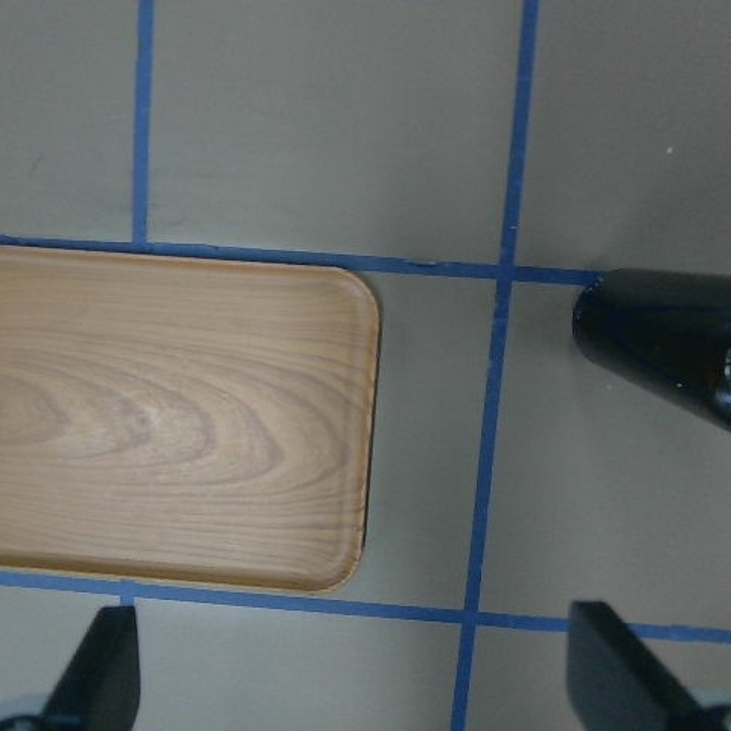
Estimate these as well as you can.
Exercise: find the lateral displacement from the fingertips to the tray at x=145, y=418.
I'd say 11.4 cm left.
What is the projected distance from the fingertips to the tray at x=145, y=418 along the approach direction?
32.2 cm from the fingertips.
